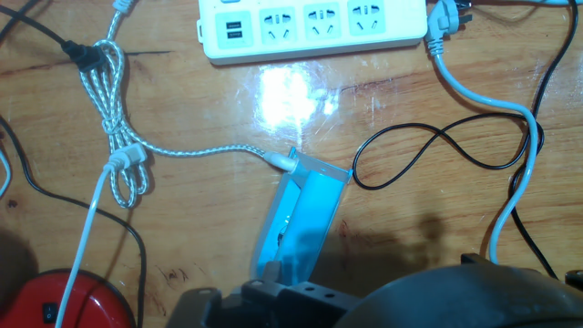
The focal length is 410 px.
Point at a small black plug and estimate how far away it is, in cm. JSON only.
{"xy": [87, 56], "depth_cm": 38.2}
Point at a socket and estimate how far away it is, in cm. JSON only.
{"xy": [319, 30], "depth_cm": 39.1}
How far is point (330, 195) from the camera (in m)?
0.34
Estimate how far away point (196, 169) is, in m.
0.42
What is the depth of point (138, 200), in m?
0.43
